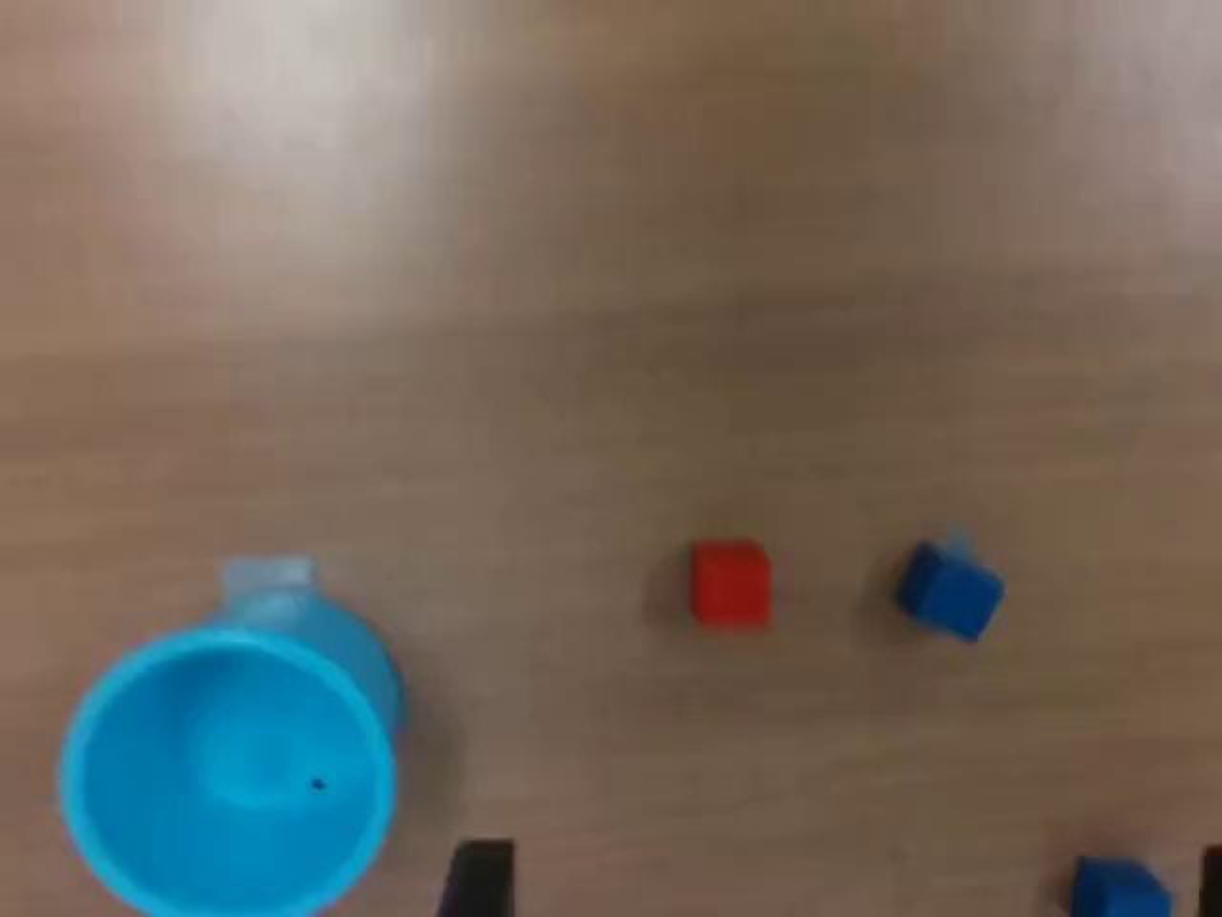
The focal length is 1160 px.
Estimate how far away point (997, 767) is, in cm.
45.0
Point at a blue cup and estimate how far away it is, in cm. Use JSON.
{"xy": [226, 768], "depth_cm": 42.7}
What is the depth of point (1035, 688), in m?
0.45
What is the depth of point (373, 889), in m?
0.45
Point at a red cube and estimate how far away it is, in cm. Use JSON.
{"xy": [732, 572], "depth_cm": 40.7}
